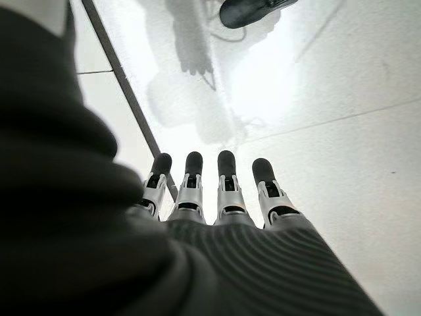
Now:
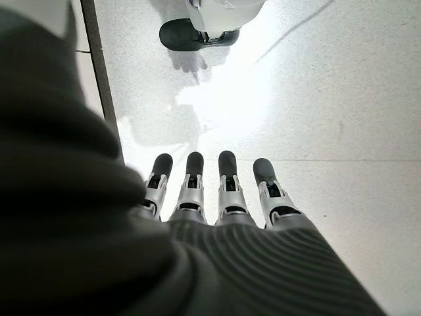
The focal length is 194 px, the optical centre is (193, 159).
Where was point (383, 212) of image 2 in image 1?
out of view
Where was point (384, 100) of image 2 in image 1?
out of view
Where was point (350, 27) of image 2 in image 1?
out of view
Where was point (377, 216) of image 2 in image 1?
out of view
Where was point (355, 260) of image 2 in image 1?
out of view
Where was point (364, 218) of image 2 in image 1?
out of view
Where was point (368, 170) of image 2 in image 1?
out of view
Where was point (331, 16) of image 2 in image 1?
out of view
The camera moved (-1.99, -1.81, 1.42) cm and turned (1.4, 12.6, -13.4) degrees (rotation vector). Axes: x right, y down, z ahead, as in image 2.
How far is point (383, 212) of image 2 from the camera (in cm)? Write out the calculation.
Same point in image 1: out of view, so can't triangulate
Depth ≈ 61.6 cm
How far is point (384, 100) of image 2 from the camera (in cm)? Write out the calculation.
Same point in image 1: out of view, so can't triangulate
Depth ≈ 49.3 cm
